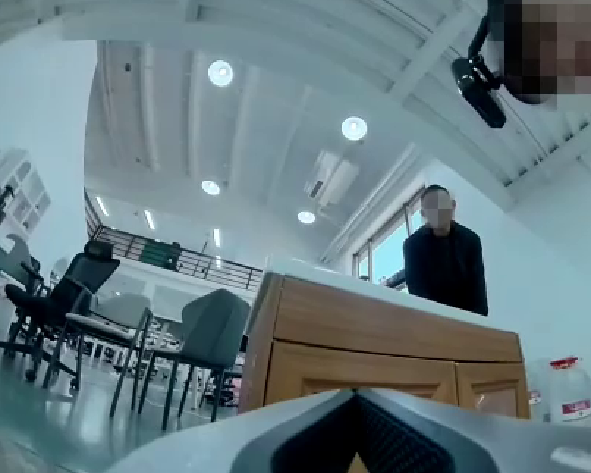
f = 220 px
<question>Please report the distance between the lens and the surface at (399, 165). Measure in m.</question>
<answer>Approx. 4.519 meters.</answer>
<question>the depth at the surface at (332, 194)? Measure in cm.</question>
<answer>Approx. 614.8 centimeters.</answer>
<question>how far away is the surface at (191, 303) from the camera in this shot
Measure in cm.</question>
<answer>Approx. 118.0 centimeters.</answer>
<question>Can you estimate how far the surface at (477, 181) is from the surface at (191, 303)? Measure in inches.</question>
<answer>Approx. 112.9 inches.</answer>
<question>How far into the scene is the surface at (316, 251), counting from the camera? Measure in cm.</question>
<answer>Approx. 818.3 centimeters.</answer>
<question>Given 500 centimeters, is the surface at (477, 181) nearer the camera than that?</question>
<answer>Yes.</answer>
